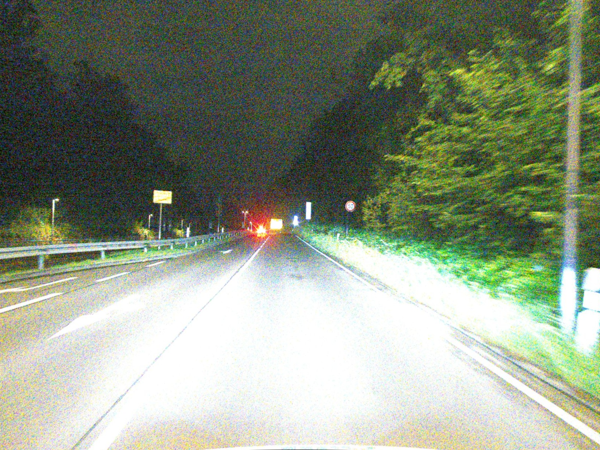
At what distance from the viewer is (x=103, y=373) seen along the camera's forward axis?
246 inches

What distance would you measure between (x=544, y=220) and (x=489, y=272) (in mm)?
1665

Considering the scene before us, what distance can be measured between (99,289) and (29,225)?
37225 mm

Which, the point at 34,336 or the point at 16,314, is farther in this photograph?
the point at 16,314

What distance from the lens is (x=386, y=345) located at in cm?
779

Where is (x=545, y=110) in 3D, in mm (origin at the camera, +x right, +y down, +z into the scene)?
(4559, -2023, 11257)

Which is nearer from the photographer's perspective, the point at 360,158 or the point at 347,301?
the point at 347,301

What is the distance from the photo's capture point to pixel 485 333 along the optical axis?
8.40 m

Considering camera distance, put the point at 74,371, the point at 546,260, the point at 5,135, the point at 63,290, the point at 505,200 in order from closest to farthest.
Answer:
1. the point at 74,371
2. the point at 546,260
3. the point at 505,200
4. the point at 63,290
5. the point at 5,135

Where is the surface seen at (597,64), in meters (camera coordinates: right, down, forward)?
(5.24, -2.70, 10.68)

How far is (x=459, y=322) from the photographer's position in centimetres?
940

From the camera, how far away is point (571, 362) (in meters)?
6.15

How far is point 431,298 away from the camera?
38.3 ft

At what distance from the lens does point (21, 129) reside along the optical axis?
6149 cm

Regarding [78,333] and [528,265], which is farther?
[528,265]

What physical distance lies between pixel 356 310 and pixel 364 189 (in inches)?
894

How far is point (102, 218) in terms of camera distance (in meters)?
65.5

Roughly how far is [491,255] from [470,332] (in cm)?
456

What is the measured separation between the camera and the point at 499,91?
528 inches

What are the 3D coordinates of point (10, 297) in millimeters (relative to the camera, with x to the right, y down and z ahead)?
(-6224, 1499, 13015)

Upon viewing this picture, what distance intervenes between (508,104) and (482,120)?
1.23 meters

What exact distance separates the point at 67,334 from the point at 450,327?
18.3 feet

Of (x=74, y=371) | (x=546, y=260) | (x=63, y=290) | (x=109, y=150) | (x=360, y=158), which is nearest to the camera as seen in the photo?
(x=74, y=371)
